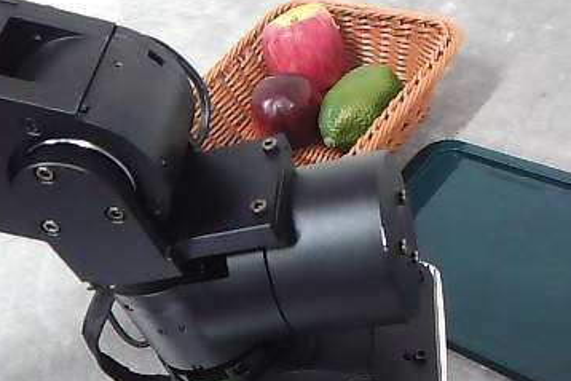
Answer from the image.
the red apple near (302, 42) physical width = 64 mm
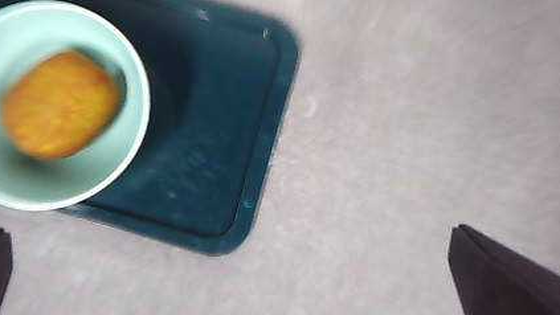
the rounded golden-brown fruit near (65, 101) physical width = 68 mm
